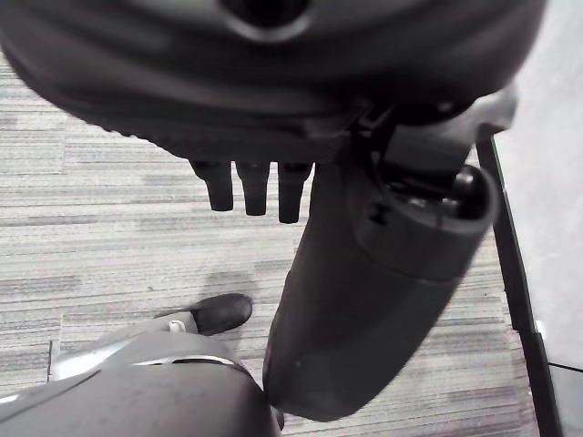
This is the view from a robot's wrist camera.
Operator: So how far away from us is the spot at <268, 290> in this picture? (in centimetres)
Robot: 61.9
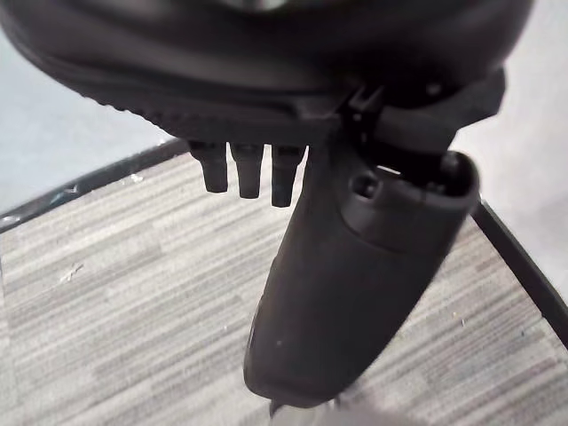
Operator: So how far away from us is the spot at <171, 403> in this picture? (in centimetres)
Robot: 52.4
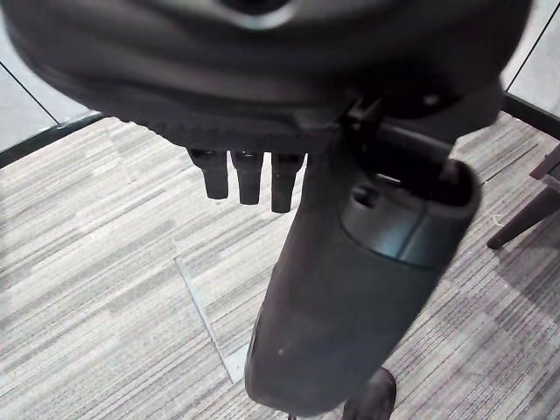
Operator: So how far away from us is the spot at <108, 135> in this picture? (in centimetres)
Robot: 98.4
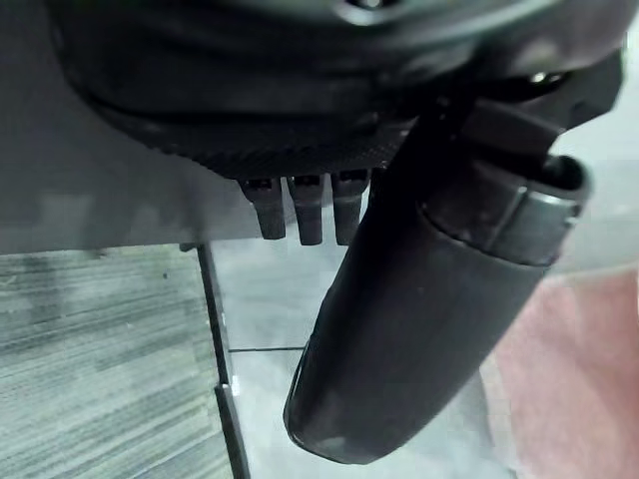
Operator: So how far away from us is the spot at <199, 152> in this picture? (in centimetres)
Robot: 6.7
